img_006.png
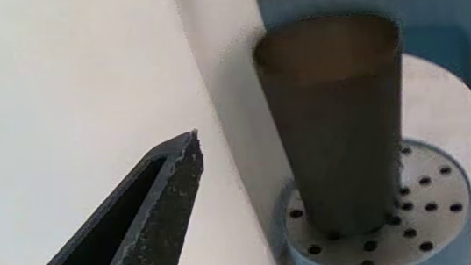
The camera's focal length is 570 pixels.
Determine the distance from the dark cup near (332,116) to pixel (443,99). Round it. About 29 centimeters
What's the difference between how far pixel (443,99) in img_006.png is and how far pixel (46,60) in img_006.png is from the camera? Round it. About 26 centimeters
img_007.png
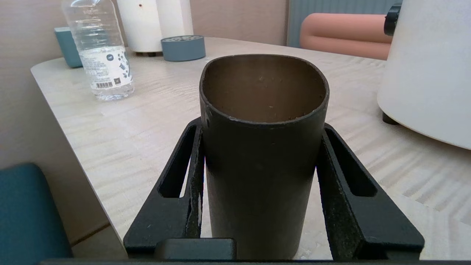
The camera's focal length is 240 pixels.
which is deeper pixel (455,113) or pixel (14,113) Pixel (14,113)
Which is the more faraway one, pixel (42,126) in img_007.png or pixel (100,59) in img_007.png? Pixel (42,126) in img_007.png
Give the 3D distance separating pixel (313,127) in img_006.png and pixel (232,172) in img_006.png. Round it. About 6 centimeters
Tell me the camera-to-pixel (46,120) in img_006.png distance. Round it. About 28 centimeters
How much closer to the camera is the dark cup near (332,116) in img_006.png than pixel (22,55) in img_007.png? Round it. 49 centimeters
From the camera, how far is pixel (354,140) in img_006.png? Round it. About 30 centimeters
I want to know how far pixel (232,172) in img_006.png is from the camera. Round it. About 33 centimeters
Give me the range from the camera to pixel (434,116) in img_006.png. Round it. About 52 centimeters
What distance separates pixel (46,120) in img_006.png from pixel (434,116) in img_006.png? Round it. About 36 centimeters
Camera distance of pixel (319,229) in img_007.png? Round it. About 17 centimeters
